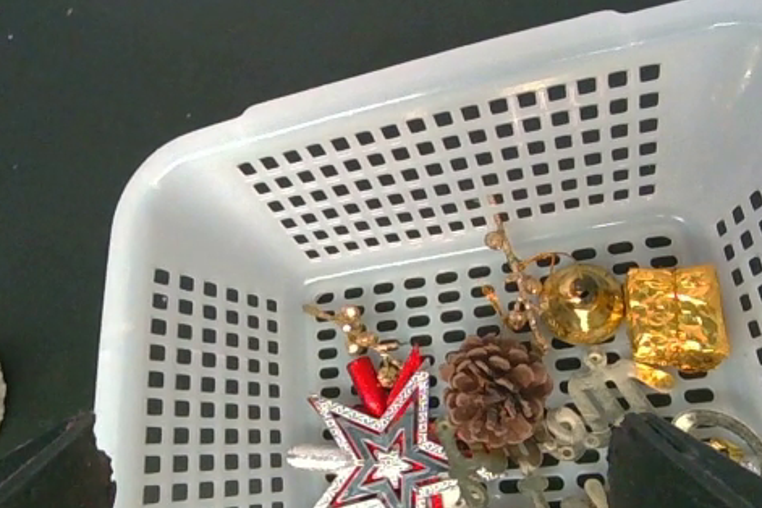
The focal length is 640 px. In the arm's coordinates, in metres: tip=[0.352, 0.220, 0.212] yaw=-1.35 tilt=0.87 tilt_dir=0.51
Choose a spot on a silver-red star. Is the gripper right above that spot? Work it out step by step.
Silver-red star: pixel (389, 461)
Where the gripper would land: (503, 465)
Offset right in the picture ~ -0.050 m
Offset up in the picture ~ 0.002 m
Picture right, in the arm's axes = (cos(yaw), sin(yaw)) = (cos(-1.35), sin(-1.35)) = (0.219, -0.976)
Picture up, in the arm's axes = (-sin(yaw), cos(yaw)) = (0.976, 0.219)
Move = offset right * picture right + offset up * picture up = -0.050 * (0.219, -0.976) + 0.002 * (0.976, 0.219) = (-0.009, 0.049) m
Goal = tip + move = (0.352, 0.220) + (-0.009, 0.049) = (0.343, 0.269) m
Distance to move = sqrt((-0.009)**2 + 0.049**2) = 0.050 m
Lined up (within 0.02 m)? 0.050 >= 0.02, so no
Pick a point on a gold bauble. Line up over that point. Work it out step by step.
Gold bauble: pixel (584, 301)
Where the gripper would land: (503, 465)
Offset right in the picture ~ 0.039 m
Offset up in the picture ~ 0.061 m
Picture right, in the arm's axes = (cos(yaw), sin(yaw)) = (cos(-1.35), sin(-1.35)) = (0.219, -0.976)
Picture up, in the arm's axes = (-sin(yaw), cos(yaw)) = (0.976, 0.219)
Move = offset right * picture right + offset up * picture up = 0.039 * (0.219, -0.976) + 0.061 * (0.976, 0.219) = (0.068, -0.025) m
Goal = tip + move = (0.352, 0.220) + (0.068, -0.025) = (0.420, 0.195) m
Distance to move = sqrt(0.068**2 + (-0.025)**2) = 0.072 m
Lined up already (within 0.02 m)? 0.072 >= 0.02, so no
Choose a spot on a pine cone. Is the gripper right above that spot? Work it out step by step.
Pine cone: pixel (494, 389)
Where the gripper would land: (503, 465)
Offset right in the picture ~ 0.002 m
Offset up in the picture ~ 0.027 m
Picture right, in the arm's axes = (cos(yaw), sin(yaw)) = (cos(-1.35), sin(-1.35)) = (0.219, -0.976)
Picture up, in the arm's axes = (-sin(yaw), cos(yaw)) = (0.976, 0.219)
Move = offset right * picture right + offset up * picture up = 0.002 * (0.219, -0.976) + 0.027 * (0.976, 0.219) = (0.027, 0.004) m
Goal = tip + move = (0.352, 0.220) + (0.027, 0.004) = (0.379, 0.224) m
Distance to move = sqrt(0.027**2 + 0.004**2) = 0.027 m
Lined up (within 0.02 m)? 0.027 >= 0.02, so no
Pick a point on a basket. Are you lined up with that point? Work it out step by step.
Basket: pixel (478, 65)
Where the gripper would land: (503, 465)
Offset right in the picture ~ 0.013 m (measured parallel to the ground, though from here the point appears left of the landing spot)
Offset up in the picture ~ 0.130 m
Picture right, in the arm's axes = (cos(yaw), sin(yaw)) = (cos(-1.35), sin(-1.35)) = (0.219, -0.976)
Picture up, in the arm's axes = (-sin(yaw), cos(yaw)) = (0.976, 0.219)
Move = offset right * picture right + offset up * picture up = 0.013 * (0.219, -0.976) + 0.130 * (0.976, 0.219) = (0.130, 0.016) m
Goal = tip + move = (0.352, 0.220) + (0.130, 0.016) = (0.482, 0.236) m
Distance to move = sqrt(0.130**2 + 0.016**2) = 0.131 m
Lined up (within 0.02 m)? 0.131 >= 0.02, so no
